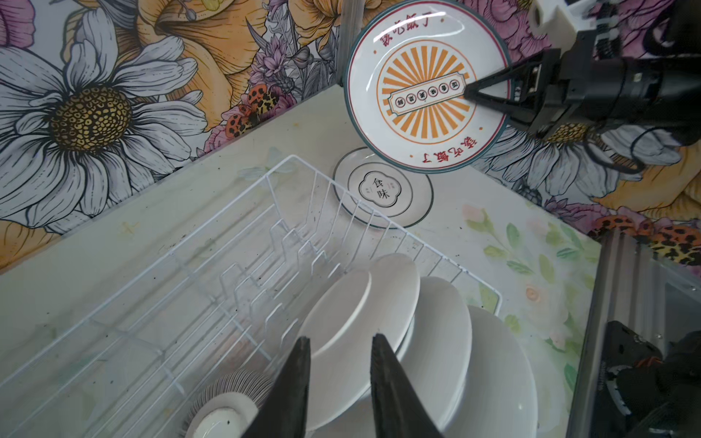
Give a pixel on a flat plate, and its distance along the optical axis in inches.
column 383, row 190, 19.6 in
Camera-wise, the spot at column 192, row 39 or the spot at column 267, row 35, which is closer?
spot at column 192, row 39
